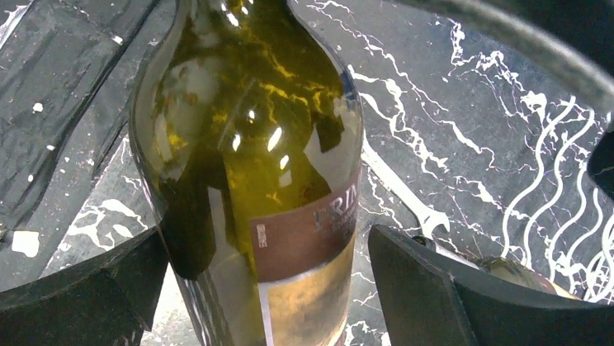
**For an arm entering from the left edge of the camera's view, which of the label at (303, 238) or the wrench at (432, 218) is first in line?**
the label

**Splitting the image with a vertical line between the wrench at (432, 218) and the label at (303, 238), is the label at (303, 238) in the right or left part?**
left

